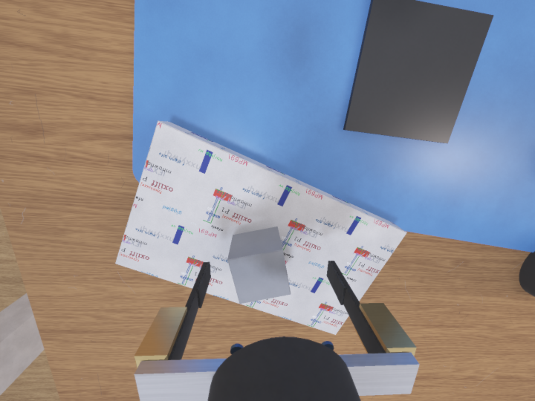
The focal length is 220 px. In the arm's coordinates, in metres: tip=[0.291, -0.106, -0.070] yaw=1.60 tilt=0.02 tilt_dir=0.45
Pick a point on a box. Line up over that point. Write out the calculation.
Box: pixel (243, 198)
Spot straight below the gripper: (269, 266)
Offset right in the picture ≈ -0.021 m
Offset up in the picture ≈ 0.041 m
Picture right, in the arm's axes = (cos(yaw), sin(yaw)) = (cos(1.60), sin(1.60)) = (-0.029, 1.000)
Picture up, in the arm's axes = (-sin(yaw), cos(yaw)) = (-1.000, -0.029)
Move = offset right × picture right + offset up × picture up = -0.021 × (-0.029, 1.000) + 0.041 × (-1.000, -0.029) = (-0.040, -0.022) m
New position = tip + move = (0.291, -0.106) + (-0.040, -0.022) = (0.251, -0.128) m
Length of the move = √((-0.040)² + (-0.022)²) = 0.046 m
Lined up already (within 0.02 m)? 0.046 ≥ 0.02, so no
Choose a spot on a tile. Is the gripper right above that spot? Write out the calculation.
Tile: pixel (414, 69)
Spot straight below the gripper: (269, 266)
Offset right in the picture ≈ 0.124 m
Offset up in the picture ≈ 0.150 m
Picture right, in the arm's axes = (cos(yaw), sin(yaw)) = (cos(1.60), sin(1.60)) = (-0.029, 1.000)
Picture up, in the arm's axes = (-sin(yaw), cos(yaw)) = (-1.000, -0.029)
Move = offset right × picture right + offset up × picture up = 0.124 × (-0.029, 1.000) + 0.150 × (-1.000, -0.029) = (-0.154, 0.120) m
New position = tip + move = (0.291, -0.106) + (-0.154, 0.120) = (0.137, 0.014) m
Length of the move = √((-0.154)² + 0.120²) = 0.195 m
Lined up (within 0.02 m)? 0.195 ≥ 0.02, so no
